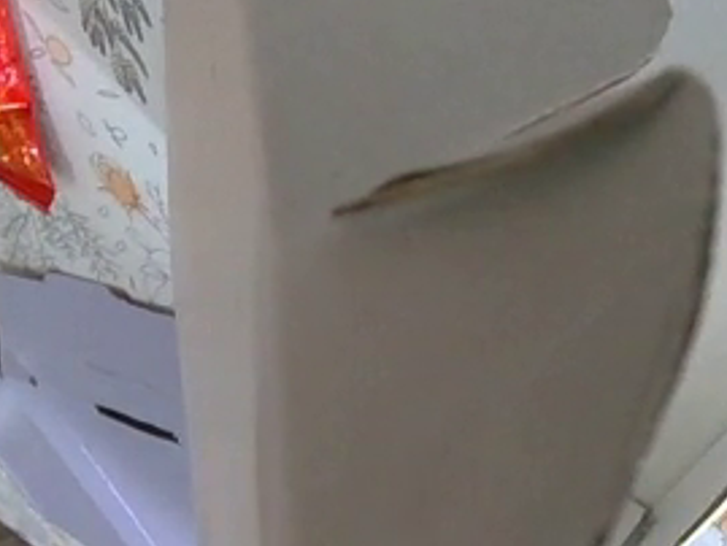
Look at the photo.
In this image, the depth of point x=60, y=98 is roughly 31.0 centimeters.
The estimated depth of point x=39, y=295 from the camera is 40.8 centimeters.
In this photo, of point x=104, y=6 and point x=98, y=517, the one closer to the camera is point x=104, y=6.
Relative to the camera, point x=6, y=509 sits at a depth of 76.8 centimeters.
